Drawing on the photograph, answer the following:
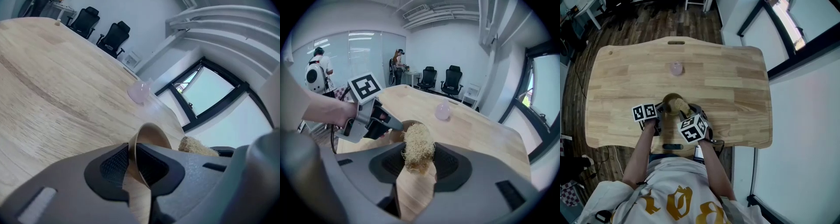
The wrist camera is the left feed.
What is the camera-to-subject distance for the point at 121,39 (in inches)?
52.88

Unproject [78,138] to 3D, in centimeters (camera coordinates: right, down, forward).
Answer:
(-8.5, 3.9, 8.7)

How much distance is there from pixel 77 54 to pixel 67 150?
10.60 inches

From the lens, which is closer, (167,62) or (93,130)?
(93,130)

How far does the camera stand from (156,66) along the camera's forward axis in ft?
5.14

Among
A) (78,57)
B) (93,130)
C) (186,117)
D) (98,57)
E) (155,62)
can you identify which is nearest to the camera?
(93,130)

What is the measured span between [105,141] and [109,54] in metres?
1.81

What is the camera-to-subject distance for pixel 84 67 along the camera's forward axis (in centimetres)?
15.9

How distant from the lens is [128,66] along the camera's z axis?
177.3 centimetres

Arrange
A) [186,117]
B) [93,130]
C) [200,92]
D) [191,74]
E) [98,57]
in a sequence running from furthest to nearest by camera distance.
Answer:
[191,74]
[200,92]
[186,117]
[98,57]
[93,130]

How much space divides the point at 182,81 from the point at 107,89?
1.63 metres

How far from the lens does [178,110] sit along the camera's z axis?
1.17 m

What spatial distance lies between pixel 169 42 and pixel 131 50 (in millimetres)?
983

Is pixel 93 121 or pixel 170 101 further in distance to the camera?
pixel 170 101

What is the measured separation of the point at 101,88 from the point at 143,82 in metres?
0.15

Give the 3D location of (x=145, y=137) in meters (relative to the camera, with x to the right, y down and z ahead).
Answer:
(0.010, 0.050, 0.146)

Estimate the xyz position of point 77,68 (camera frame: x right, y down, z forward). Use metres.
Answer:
(-0.157, -0.110, 0.139)

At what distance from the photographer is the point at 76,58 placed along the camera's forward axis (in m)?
0.15

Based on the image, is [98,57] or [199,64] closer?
[98,57]

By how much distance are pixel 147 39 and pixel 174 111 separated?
1.93 meters

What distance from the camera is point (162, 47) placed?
1415 mm

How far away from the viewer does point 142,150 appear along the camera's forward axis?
0.304 ft

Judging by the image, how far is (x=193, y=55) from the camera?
3.391 ft
